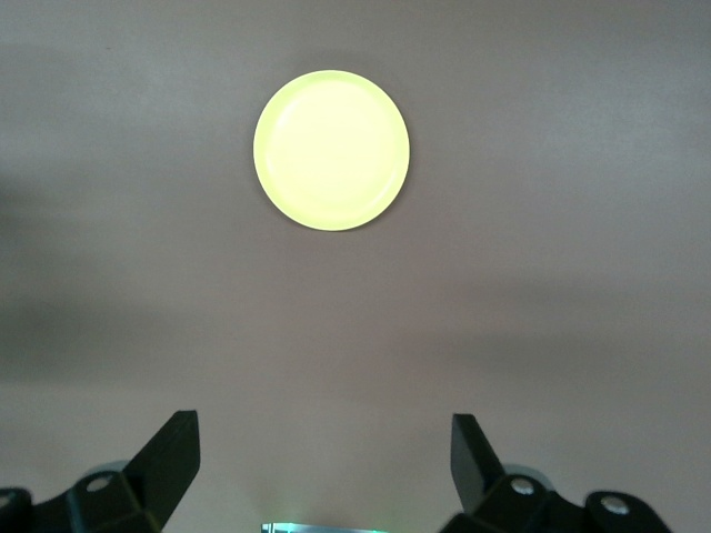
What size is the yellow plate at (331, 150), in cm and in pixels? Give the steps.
Physical size: about 18.7 cm
Opposite edges: (331, 70), (331, 230)
Apparent size = 230 - 70 = 160 px
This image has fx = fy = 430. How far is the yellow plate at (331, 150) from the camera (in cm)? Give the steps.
Distance = focal length * physical size / apparent size = 430 * 18.7 / 160 = 50.3 cm
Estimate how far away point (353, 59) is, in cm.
50.6
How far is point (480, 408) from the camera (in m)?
0.60
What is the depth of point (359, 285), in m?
0.56
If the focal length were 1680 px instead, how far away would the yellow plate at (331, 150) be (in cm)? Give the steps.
Distance = focal length * physical size / apparent size = 1680 * 18.7 / 160 = 196.3 cm
